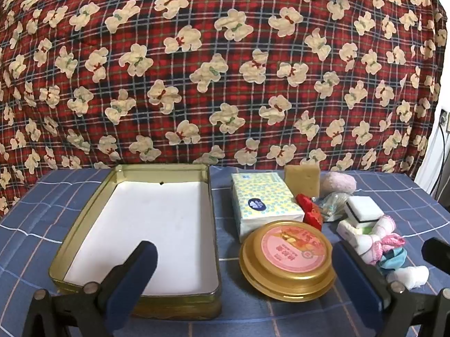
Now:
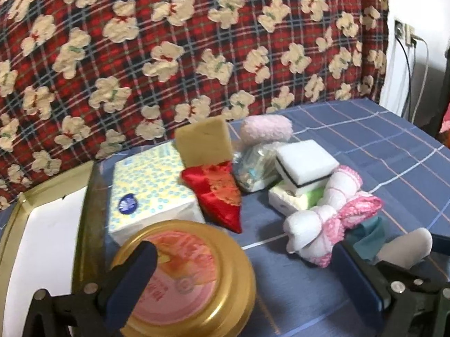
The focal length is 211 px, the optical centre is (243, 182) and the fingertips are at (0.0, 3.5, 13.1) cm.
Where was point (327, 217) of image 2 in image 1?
[375, 240]
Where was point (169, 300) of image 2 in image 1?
[298, 261]
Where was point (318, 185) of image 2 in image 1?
[369, 224]
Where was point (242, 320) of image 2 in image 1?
[329, 285]
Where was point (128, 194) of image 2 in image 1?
[255, 198]
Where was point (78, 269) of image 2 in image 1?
[213, 236]
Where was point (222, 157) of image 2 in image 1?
[311, 195]
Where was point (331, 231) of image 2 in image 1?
[377, 247]
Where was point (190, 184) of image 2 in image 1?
[303, 204]
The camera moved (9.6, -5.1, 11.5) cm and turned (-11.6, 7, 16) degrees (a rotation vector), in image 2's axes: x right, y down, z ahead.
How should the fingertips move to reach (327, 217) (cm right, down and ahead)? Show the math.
Match in image 1: (375, 240)
Lens distortion: too large to triangulate
Estimated depth ≈ 16.9 cm
Right of the camera ≈ 7.1 cm
Down from the camera ≈ 3.0 cm
From the fingertips = (right, down, depth) − fingertips = (7.1, 3.0, 16.9) − (0.0, 3.5, 13.1) = (7.1, -0.5, 3.8) cm
Between the fingers? no
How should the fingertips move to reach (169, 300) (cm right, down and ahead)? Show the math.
Match in image 1: (298, 261)
Lens distortion: too large to triangulate
Estimated depth ≈ 11.5 cm
Right of the camera ≈ -4.8 cm
Down from the camera ≈ 7.6 cm
From the fingertips = (right, down, depth) − fingertips = (-4.8, 7.6, 11.5) − (0.0, 3.5, 13.1) = (-4.8, 4.1, -1.6) cm
Between the fingers? no
